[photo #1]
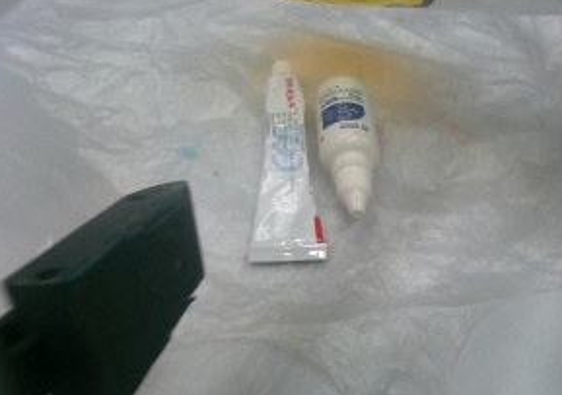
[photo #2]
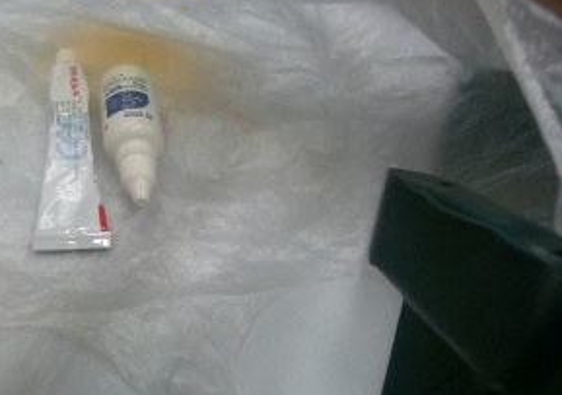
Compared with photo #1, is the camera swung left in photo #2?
no

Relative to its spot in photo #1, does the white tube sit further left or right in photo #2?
left

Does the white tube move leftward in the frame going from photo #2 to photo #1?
no

